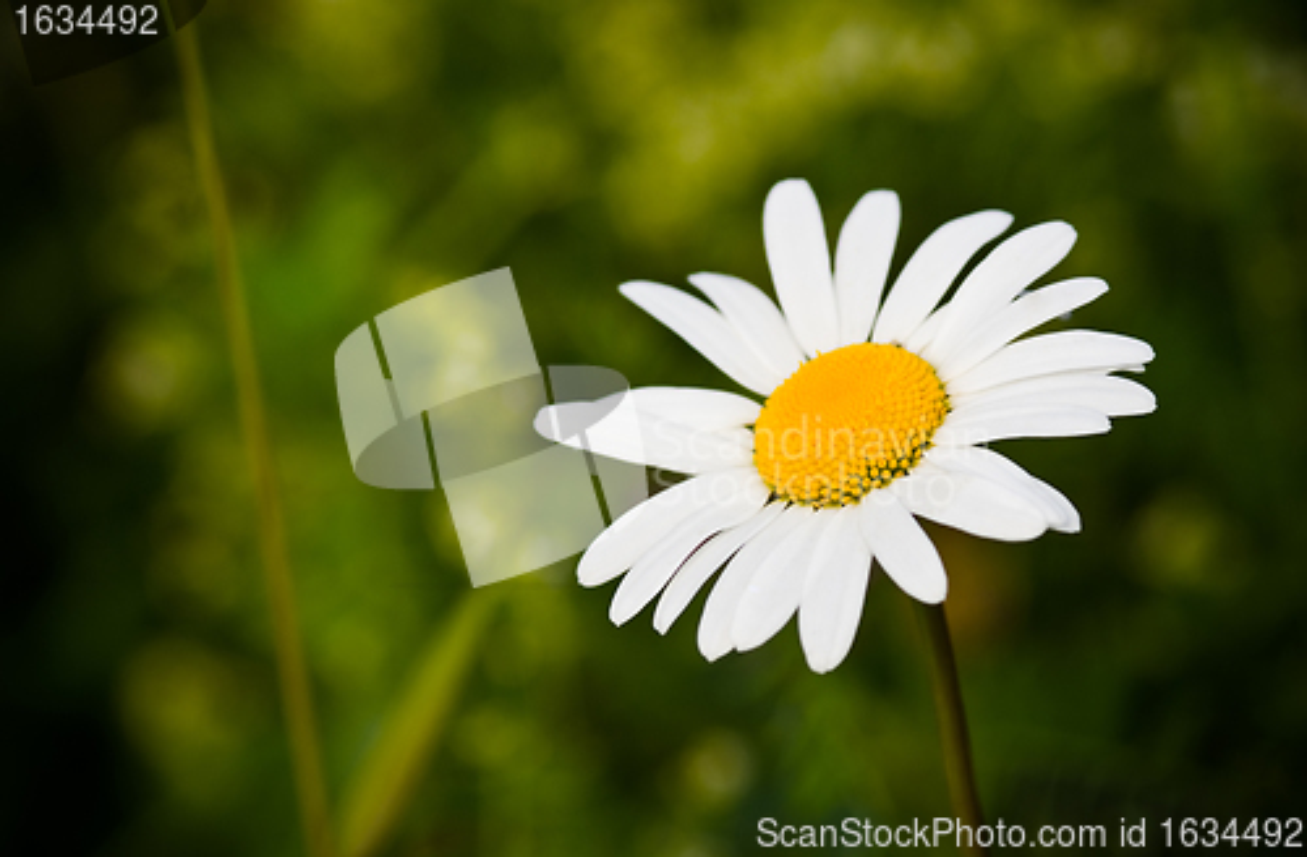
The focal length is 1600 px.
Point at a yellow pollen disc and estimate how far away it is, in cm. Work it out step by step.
Pixel: (848, 424)
Edge pixels: (759, 474), (934, 374)
Apparent size = √((934 - 759)² + (474 - 374)²) = 202 px
Actual size ≈ 1.5 cm
Distance = focal length · actual size / apparent size = 1600 · 1.5 / 202 = 11.9 cm
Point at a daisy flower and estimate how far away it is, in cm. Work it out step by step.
Pixel: (845, 421)
Edge pixels: (579, 573), (1101, 280)
Apparent size = √((1101 - 579)² + (573 - 280)²) = 599 px
Actual size ≈ 4.6 cm
Distance = focal length · actual size / apparent size = 1600 · 4.6 / 599 = 12.3 cm
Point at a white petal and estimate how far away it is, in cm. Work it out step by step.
Pixel: (644, 437)
Edge pixels: (537, 419), (751, 458)
Apparent size = √((751 - 537)² + (458 - 419)²) = 218 px
Actual size ≈ 1.8 cm
Distance = focal length · actual size / apparent size = 1600 · 1.8 / 218 = 13.2 cm
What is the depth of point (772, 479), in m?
0.124
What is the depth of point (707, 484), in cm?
12.7
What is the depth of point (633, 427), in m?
0.134
